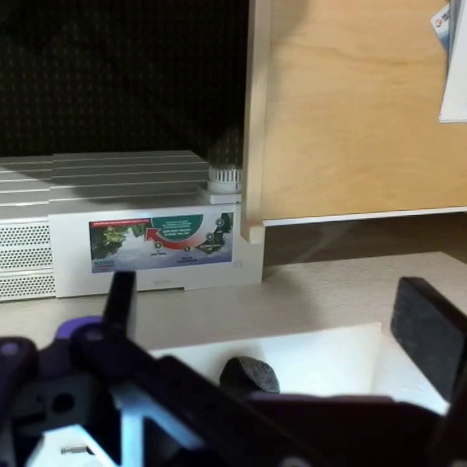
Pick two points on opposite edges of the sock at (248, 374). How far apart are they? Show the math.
True span ≈ 6.3 cm
Endpoints: (219, 377), (274, 373)
Span in pixels = √((274 - 219)² + (377 - 373)²) = 55 px
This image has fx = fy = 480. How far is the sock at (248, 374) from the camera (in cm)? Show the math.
Distance = focal length × true span / span in pixels = 480 × 6.3 / 55 = 55.0 cm
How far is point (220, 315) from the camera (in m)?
0.60
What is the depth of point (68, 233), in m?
0.64
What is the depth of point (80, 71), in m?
1.12
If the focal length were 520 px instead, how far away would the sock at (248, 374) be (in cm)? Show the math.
Distance = focal length × true span / span in pixels = 520 × 6.3 / 55 = 59.6 cm
